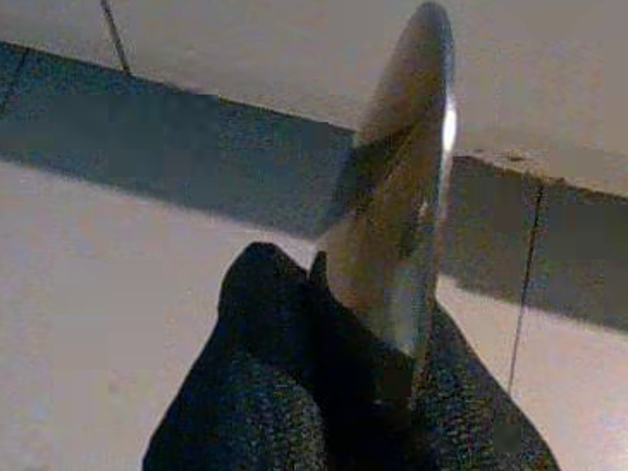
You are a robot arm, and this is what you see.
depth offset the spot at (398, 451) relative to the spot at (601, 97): -43.1 cm
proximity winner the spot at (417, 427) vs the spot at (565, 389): the spot at (417, 427)
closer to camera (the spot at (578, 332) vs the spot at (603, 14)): the spot at (603, 14)
